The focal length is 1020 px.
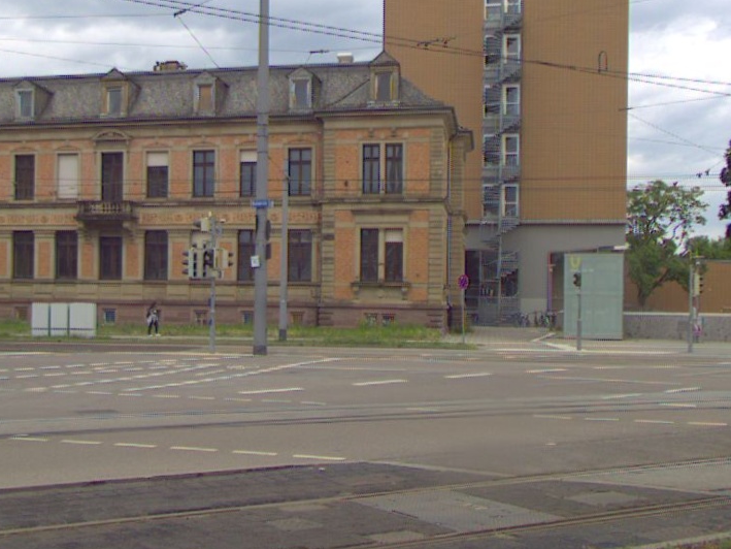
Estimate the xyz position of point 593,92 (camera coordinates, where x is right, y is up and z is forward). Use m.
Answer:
(16.50, 12.85, 78.10)

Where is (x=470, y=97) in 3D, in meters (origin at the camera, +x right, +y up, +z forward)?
(7.72, 12.84, 79.01)

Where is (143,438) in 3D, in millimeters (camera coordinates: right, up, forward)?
(-2390, -1694, 10713)

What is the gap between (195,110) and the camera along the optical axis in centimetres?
5313

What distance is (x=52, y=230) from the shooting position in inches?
2149

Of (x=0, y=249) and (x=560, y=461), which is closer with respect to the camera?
(x=560, y=461)

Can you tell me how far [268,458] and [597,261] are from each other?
45.5m

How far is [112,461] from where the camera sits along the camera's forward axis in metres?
8.92

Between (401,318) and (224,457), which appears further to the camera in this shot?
(401,318)

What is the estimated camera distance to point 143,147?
5403cm

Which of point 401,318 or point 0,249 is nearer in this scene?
point 401,318

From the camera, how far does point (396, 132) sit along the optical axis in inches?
2034

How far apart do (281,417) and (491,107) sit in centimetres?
6805

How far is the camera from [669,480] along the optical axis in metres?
9.20

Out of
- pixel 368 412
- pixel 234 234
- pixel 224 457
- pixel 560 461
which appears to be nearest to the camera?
pixel 224 457

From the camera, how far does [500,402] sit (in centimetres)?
1582

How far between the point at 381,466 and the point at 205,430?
9.74 ft

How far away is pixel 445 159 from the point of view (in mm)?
58185

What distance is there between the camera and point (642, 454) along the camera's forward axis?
35.1 ft

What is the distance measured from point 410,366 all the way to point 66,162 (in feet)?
123

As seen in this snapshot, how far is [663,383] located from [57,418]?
40.8ft

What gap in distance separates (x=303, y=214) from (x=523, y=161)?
30.1m

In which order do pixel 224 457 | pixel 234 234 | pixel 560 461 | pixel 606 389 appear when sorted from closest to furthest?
pixel 224 457 → pixel 560 461 → pixel 606 389 → pixel 234 234
